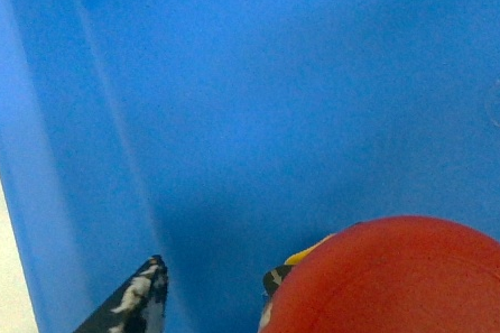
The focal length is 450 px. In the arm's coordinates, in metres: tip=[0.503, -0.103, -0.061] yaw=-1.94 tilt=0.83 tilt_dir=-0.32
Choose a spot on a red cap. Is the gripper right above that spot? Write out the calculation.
Red cap: pixel (423, 325)
Spot straight below the gripper: (316, 265)
Offset right in the image ≈ 0.013 m
Offset up in the image ≈ -0.010 m
Image right, in the arm's axes = (cos(yaw), sin(yaw)) = (cos(-1.94), sin(-1.94)) = (-0.361, -0.933)
Image up, in the arm's axes = (-sin(yaw), cos(yaw)) = (0.933, -0.361)
Move = offset right · image right + offset up · image up = 0.013 · (-0.361, -0.933) + (-0.010) · (0.933, -0.361) = (-0.014, -0.009) m
New position = tip + move = (0.503, -0.103) + (-0.014, -0.009) = (0.489, -0.112) m
Distance to move = √((-0.014)² + (-0.009)²) = 0.017 m
Lined up (within 0.02 m)? 0.017 < 0.02, so yes
